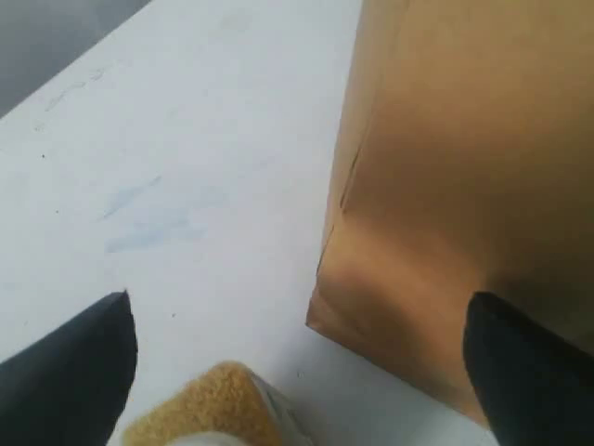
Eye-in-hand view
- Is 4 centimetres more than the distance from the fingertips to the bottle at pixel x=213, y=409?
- No.
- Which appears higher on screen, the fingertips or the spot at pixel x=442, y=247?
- The spot at pixel x=442, y=247.
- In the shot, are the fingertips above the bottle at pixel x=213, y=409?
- Yes.
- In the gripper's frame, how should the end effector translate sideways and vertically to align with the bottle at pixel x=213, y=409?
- Left by 3.0 centimetres and down by 5.2 centimetres.
